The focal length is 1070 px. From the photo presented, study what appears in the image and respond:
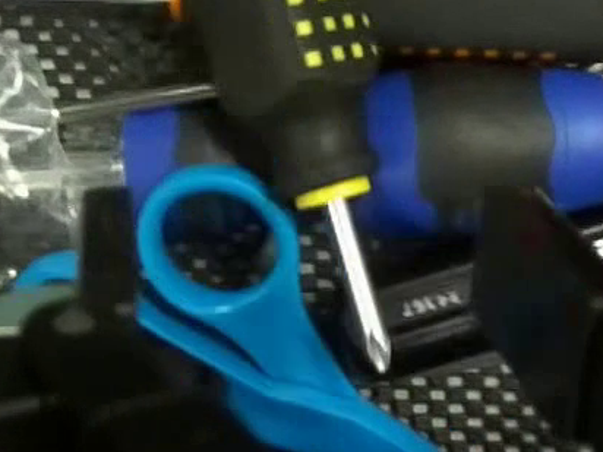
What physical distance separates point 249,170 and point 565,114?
2.80 inches

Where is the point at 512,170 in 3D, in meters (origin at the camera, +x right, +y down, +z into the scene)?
(0.046, -0.012, 0.248)

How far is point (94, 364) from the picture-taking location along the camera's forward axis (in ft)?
0.35

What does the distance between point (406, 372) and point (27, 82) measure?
11.7 centimetres

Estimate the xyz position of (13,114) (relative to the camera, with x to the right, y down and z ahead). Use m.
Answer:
(-0.070, -0.027, 0.256)

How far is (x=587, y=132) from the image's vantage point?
24.9cm

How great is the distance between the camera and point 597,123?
0.25 m

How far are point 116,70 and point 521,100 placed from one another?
97 millimetres

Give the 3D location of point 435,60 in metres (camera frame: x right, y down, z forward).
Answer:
(0.031, -0.039, 0.258)

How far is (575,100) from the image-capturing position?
25.1 cm

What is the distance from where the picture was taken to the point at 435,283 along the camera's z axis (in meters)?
0.26

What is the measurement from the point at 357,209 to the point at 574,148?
0.05 metres

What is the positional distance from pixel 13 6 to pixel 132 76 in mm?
34

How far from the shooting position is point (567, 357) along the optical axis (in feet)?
0.44

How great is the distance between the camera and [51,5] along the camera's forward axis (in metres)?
0.26

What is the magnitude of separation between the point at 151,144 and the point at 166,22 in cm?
3.5

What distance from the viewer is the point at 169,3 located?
0.25 metres

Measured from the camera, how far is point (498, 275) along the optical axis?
15.5cm
